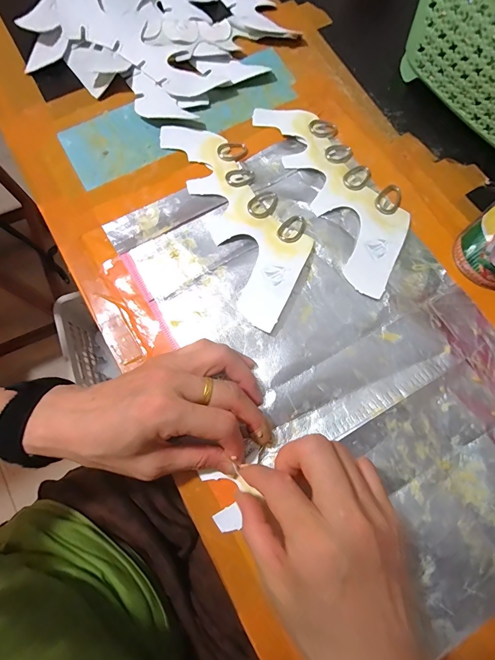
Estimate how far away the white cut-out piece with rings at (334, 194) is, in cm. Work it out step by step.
Endpoints: (265, 109), (379, 299)
Physical span ≈ 20.5 cm
Span in pixels = √((379 - 265)² + (299 - 109)²) = 222 px
Focal length ≈ 330 px
Distance from the camera = focal length × physical span / span in pixels = 330 × 20.5 / 222 = 30.5 cm
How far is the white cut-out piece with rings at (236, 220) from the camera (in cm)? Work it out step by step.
Endpoints: (174, 125), (271, 332)
Physical span ≈ 20.3 cm
Span in pixels = √((271 - 174)² + (332 - 125)²) = 229 px
Distance from the camera = focal length × physical span / span in pixels = 330 × 20.3 / 229 = 29.3 cm
